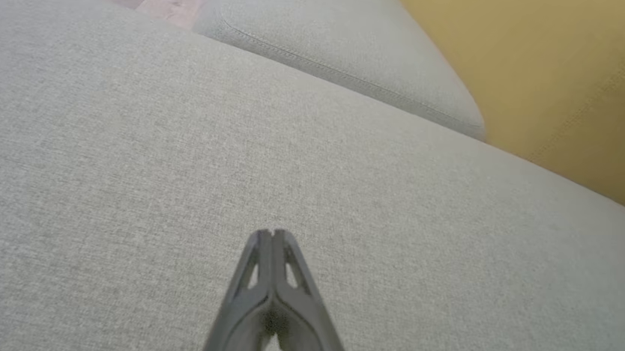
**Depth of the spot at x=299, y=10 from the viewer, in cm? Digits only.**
66.2

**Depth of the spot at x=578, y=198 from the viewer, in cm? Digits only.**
49.8

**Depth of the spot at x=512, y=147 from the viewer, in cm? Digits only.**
73.8

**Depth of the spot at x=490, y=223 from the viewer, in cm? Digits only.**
33.1

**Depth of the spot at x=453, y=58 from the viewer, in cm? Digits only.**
99.1

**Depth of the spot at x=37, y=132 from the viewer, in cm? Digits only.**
19.9

